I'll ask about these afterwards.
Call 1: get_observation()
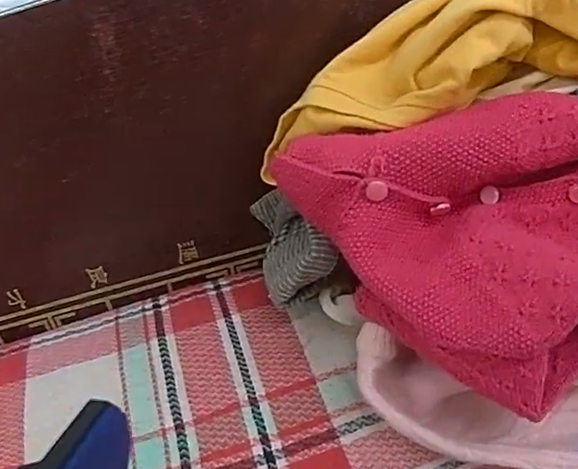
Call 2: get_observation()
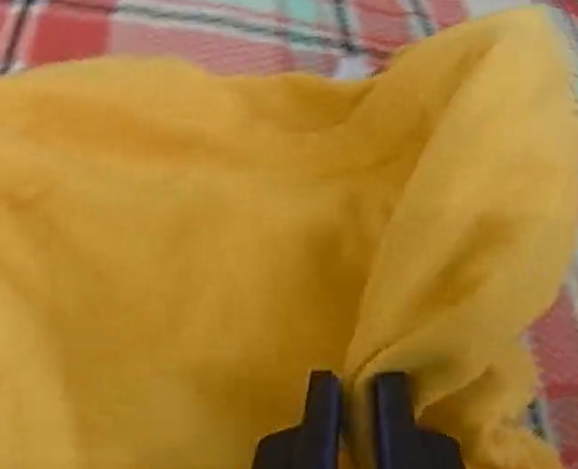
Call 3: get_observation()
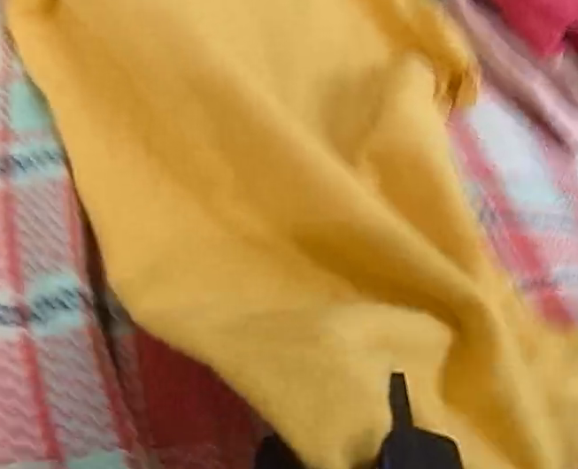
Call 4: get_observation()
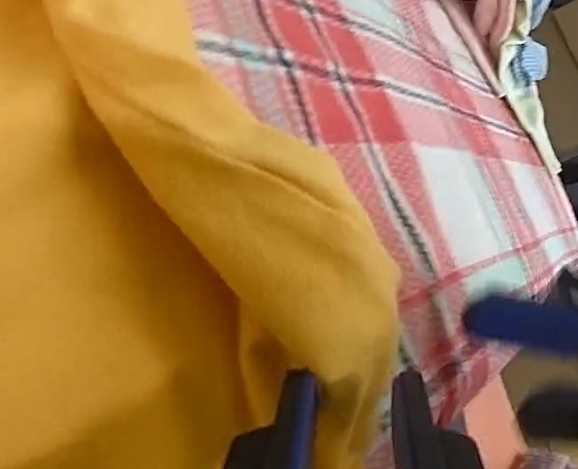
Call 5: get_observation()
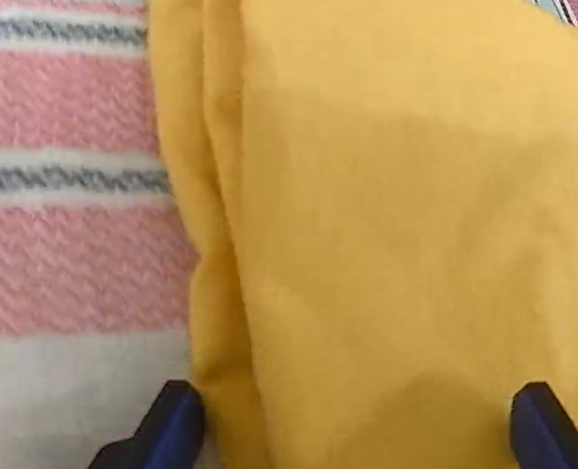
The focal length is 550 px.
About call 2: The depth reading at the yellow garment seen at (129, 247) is 158 mm.
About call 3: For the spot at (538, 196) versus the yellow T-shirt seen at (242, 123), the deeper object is the spot at (538, 196).
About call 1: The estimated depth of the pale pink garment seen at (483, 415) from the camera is 263 mm.
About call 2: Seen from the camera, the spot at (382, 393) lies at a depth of 105 mm.
